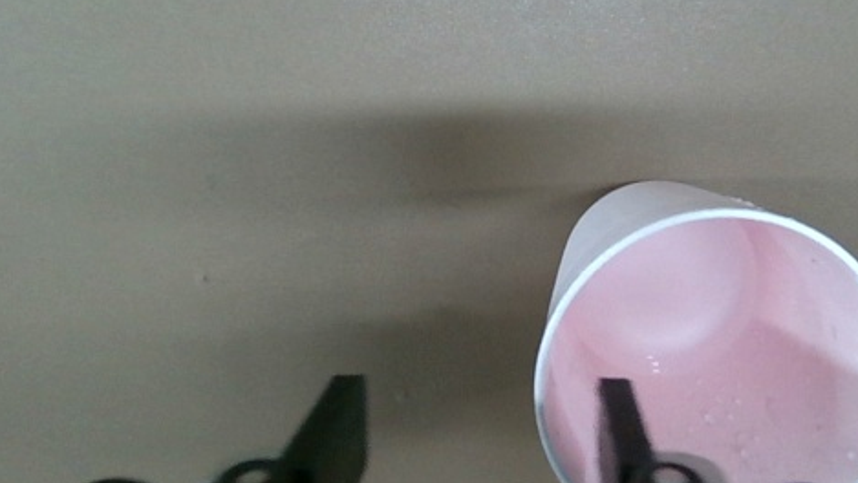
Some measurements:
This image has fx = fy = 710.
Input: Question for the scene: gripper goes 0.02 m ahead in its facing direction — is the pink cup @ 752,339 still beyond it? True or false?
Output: True
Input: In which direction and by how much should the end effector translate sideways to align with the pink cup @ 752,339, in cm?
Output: right by 7.4
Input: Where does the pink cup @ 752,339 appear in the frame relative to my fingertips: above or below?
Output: Above
